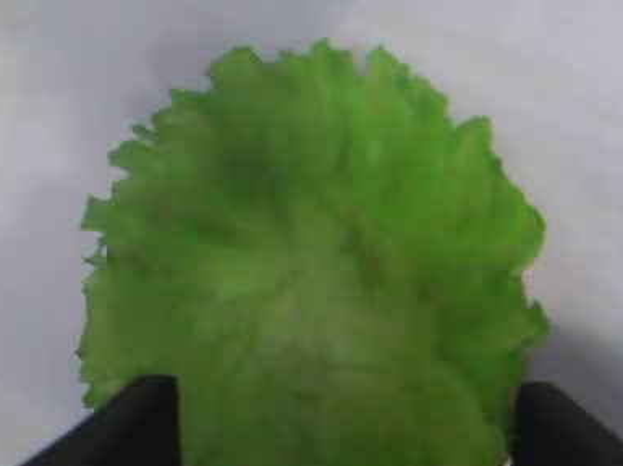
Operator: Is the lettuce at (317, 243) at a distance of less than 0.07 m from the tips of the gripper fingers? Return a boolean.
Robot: true
